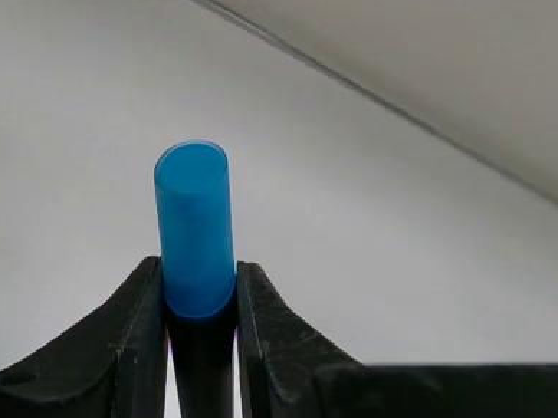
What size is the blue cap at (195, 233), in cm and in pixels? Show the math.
Physical size: about 3.7 cm
Edge pixels: (189, 143), (201, 318)
Size in the image = sqrt((201 - 189)^2 + (318 - 143)^2) = 175 px
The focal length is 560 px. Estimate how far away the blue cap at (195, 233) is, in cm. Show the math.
Depth = focal length * physical size / size in the image = 560 * 3.7 / 175 = 11.8 cm
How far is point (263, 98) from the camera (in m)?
0.617
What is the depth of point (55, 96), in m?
0.513
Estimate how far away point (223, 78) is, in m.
0.606
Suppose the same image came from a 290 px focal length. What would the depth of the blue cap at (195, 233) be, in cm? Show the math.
Depth = focal length * physical size / size in the image = 290 * 3.7 / 175 = 6.1 cm
